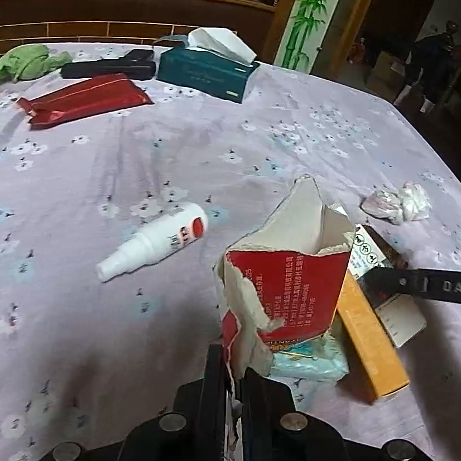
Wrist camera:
Was the camera aimed too far left to have the green cloth @ column 23, row 60 centred? Return JSON. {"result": "no"}
If the image is split into two equal columns numbered 0 and 1 from the left, which holds the red pouch, column 0 or column 1? Return JSON. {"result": "column 0"}
If both were identical tools, which would look larger to this wrist camera, the white spray bottle @ column 156, row 240 or the red pouch? Return JSON. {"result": "the white spray bottle"}
